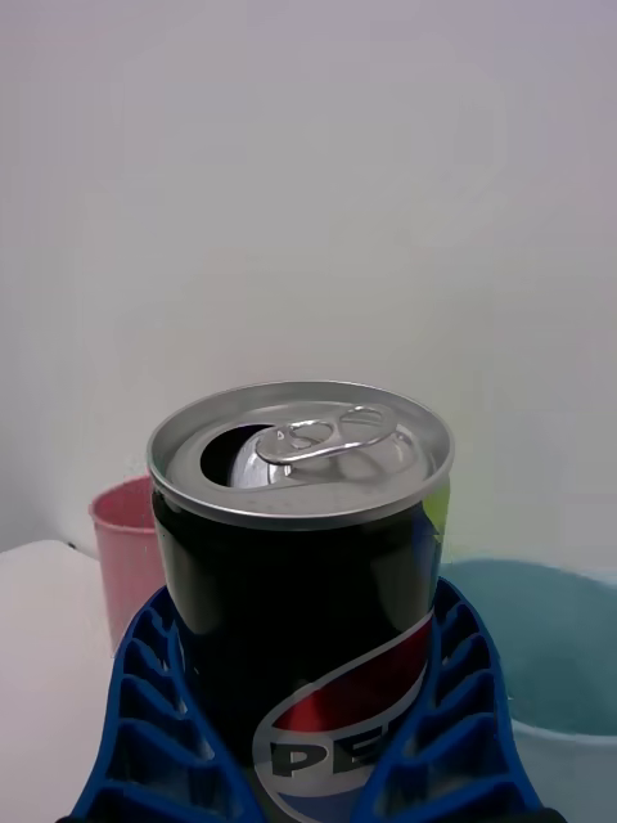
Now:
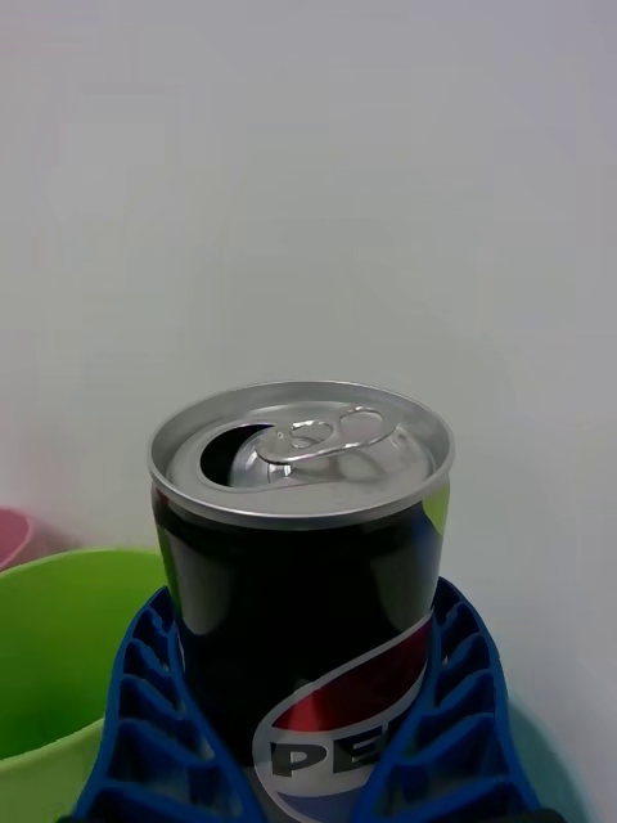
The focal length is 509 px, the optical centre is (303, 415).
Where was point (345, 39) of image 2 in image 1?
[544, 178]
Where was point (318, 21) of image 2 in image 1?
[526, 166]
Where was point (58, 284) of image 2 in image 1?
[300, 314]
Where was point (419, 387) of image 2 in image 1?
[576, 397]
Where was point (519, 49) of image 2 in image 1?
out of view
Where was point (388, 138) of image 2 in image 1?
[569, 239]
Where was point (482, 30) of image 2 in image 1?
out of view
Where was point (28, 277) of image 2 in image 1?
[276, 308]
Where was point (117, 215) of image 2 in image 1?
[358, 271]
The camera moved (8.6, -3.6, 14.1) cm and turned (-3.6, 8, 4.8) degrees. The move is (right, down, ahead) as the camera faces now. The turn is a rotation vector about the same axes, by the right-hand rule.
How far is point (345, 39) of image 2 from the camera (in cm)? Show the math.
Match in image 1: (544, 178)
Lens distortion: too large to triangulate
Depth by eye ≈ 21.7 cm
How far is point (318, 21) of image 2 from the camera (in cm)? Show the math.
Match in image 1: (526, 166)
Lens distortion: too large to triangulate
Depth by eye ≈ 22.0 cm
